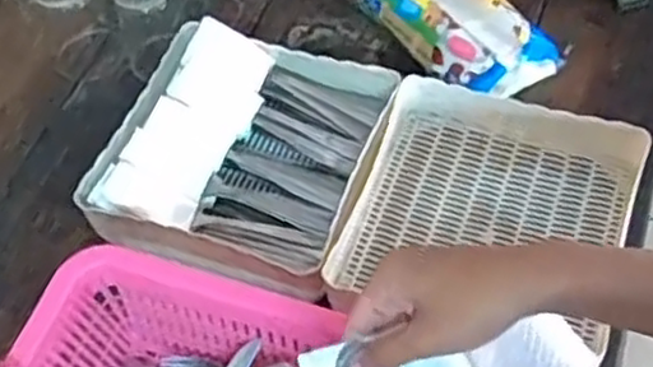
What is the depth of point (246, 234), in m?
0.700
